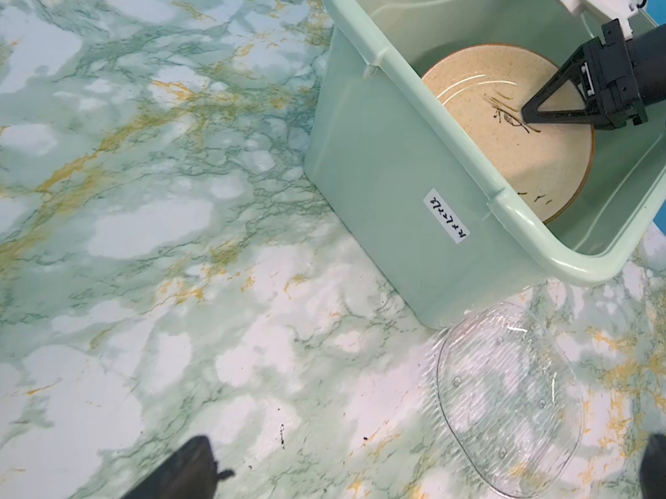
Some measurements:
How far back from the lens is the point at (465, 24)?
42.9 cm.
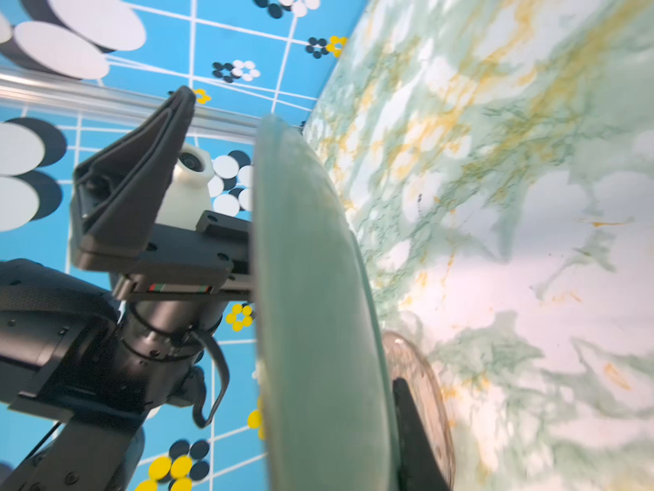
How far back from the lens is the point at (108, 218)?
13.9 cm.
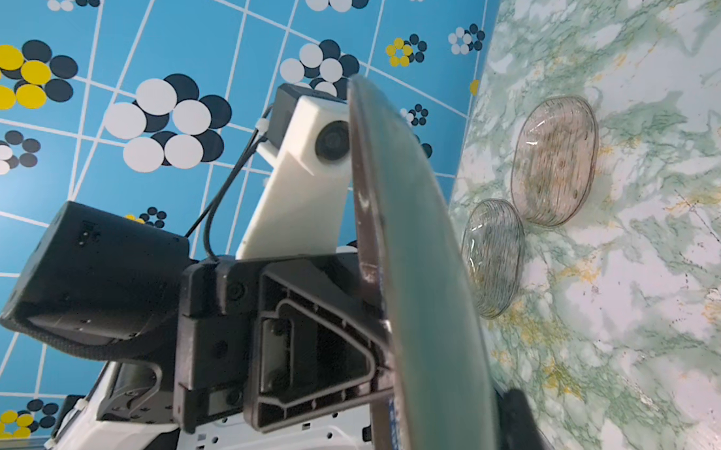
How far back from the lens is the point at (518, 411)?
8.5 cm.
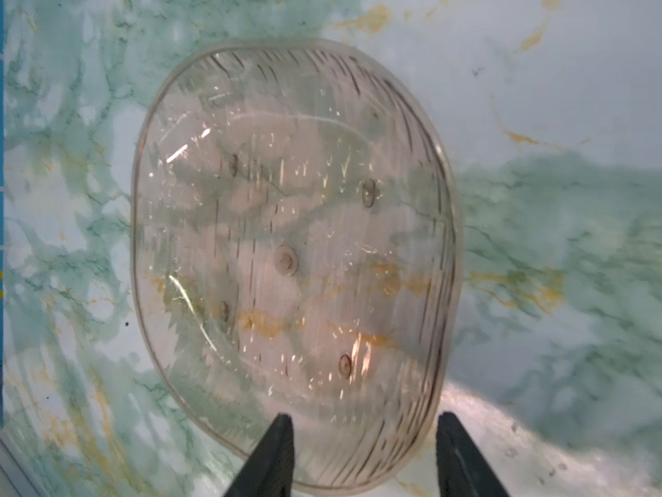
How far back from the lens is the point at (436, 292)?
11.2 cm.
